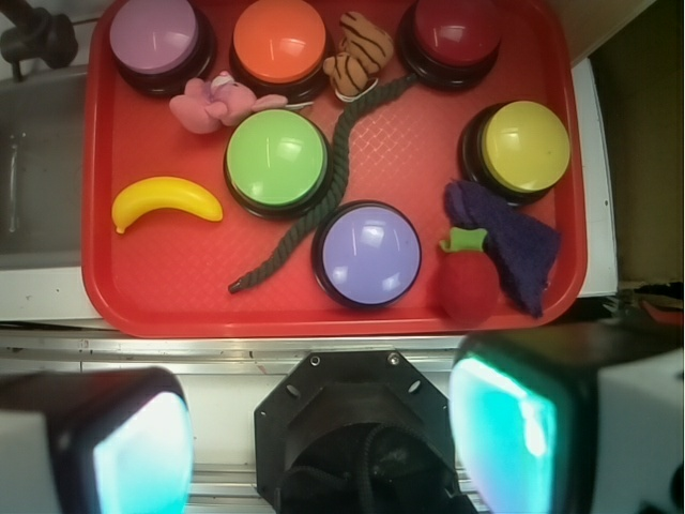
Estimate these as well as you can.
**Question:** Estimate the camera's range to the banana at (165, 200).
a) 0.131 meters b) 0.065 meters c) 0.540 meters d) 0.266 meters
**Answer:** d

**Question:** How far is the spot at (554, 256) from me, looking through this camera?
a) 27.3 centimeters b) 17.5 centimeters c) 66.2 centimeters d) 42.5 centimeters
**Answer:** a

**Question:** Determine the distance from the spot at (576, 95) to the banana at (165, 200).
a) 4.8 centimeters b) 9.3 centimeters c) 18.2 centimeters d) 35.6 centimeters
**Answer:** d

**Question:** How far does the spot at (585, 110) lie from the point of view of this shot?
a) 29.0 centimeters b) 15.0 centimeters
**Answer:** a

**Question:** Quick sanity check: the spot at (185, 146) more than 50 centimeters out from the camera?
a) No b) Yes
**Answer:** a

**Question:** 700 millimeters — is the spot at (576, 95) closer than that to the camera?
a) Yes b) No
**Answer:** a

